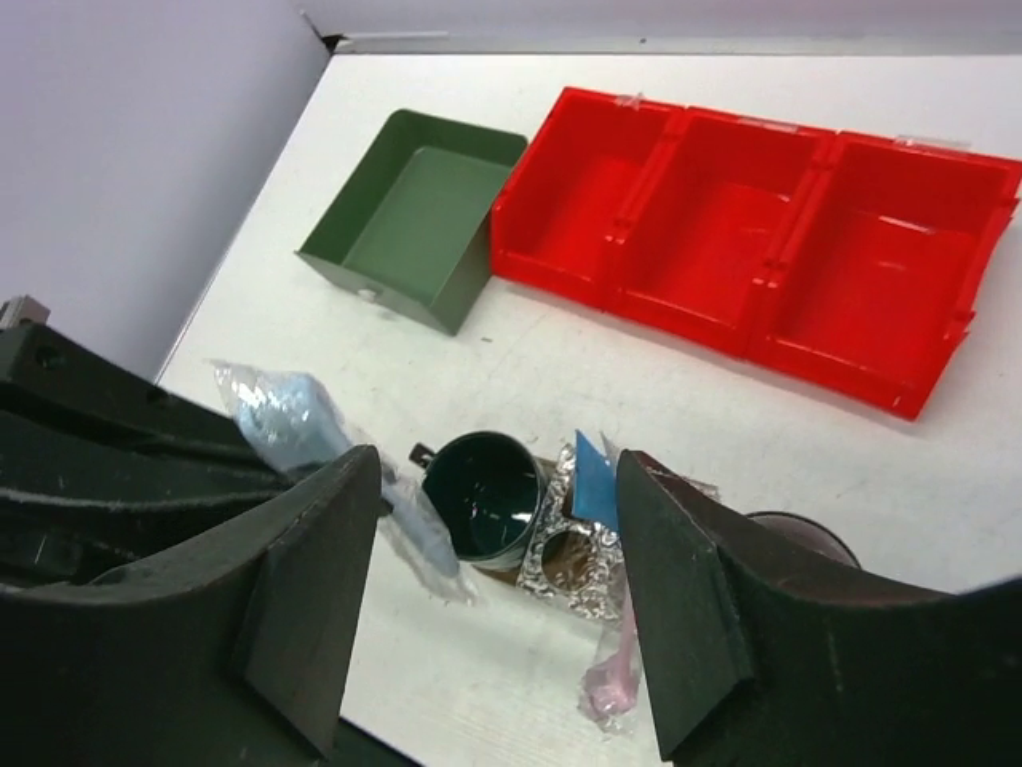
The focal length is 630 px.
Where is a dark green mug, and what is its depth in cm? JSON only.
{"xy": [484, 483], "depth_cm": 49.7}
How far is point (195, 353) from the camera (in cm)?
73.1
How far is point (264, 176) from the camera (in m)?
0.872
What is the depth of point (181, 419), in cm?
20.1
